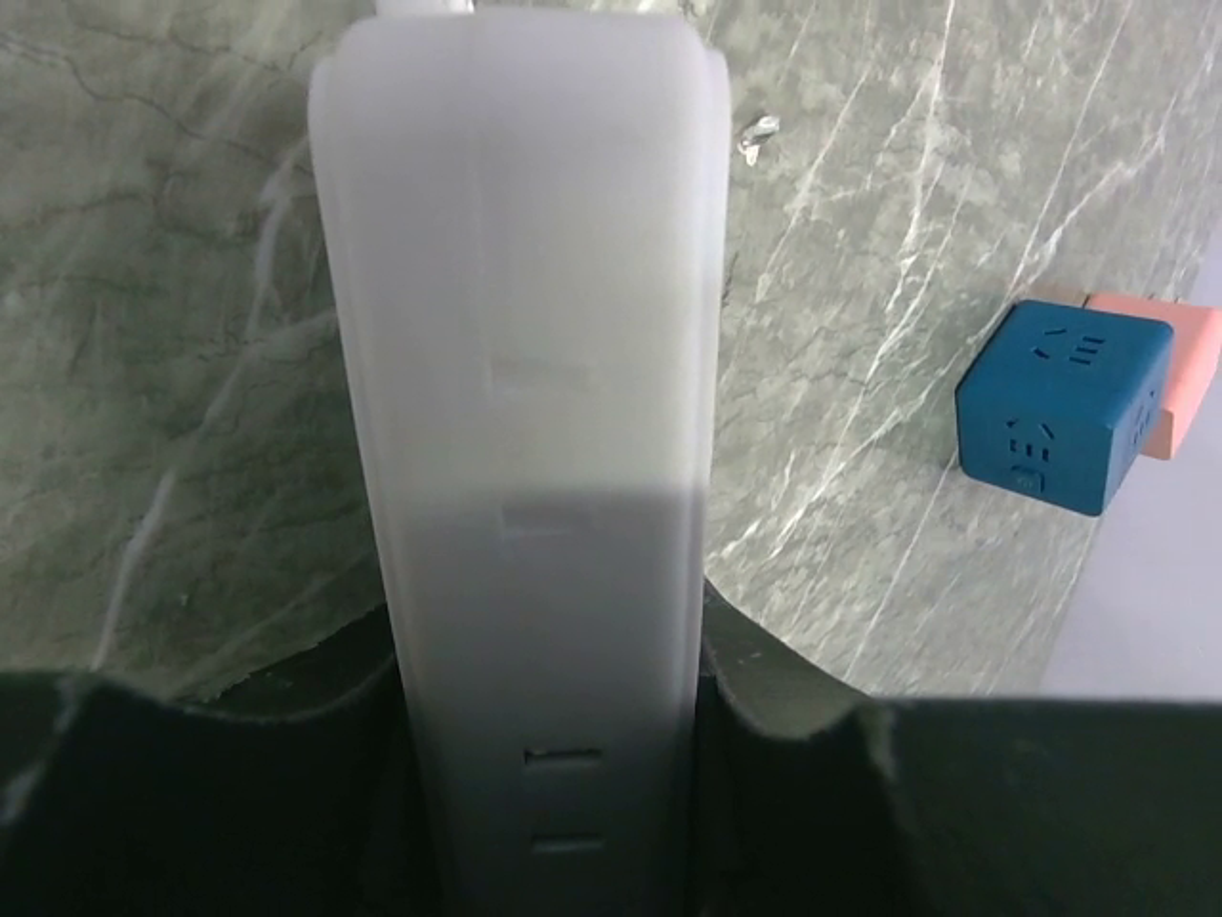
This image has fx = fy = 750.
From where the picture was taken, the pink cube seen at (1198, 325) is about 36.1cm away.
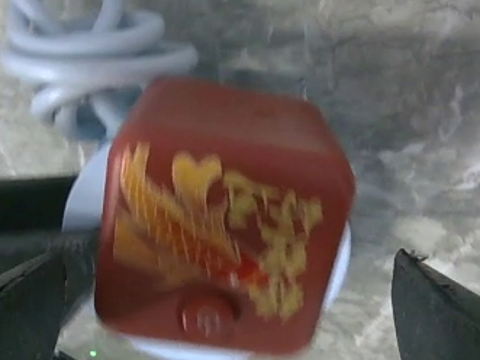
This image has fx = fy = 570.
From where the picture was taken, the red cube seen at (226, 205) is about 12.6cm away.
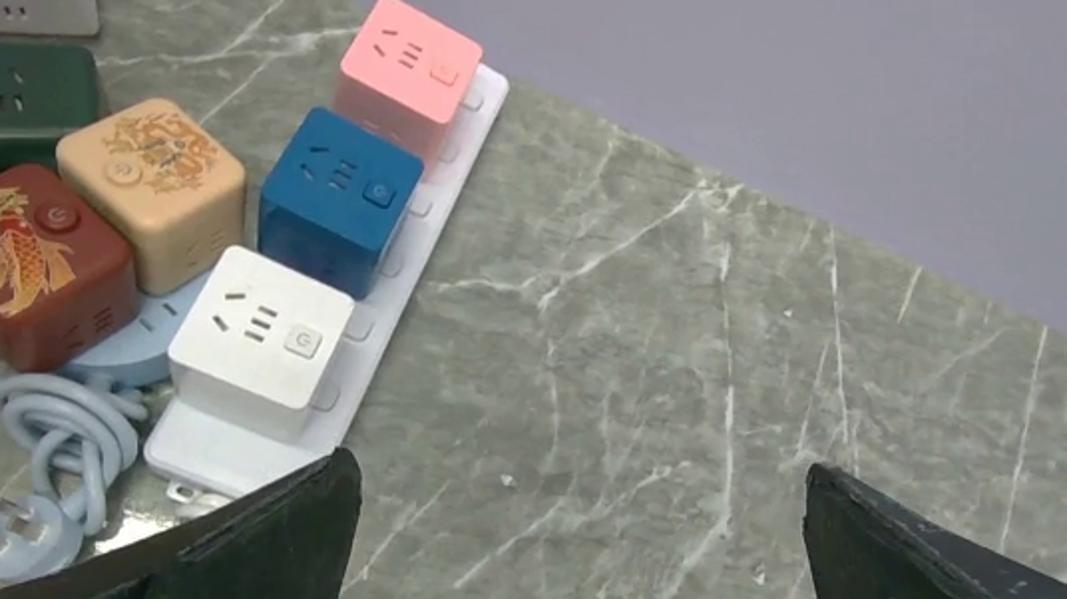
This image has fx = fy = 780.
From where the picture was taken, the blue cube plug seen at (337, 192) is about 36.2cm away.
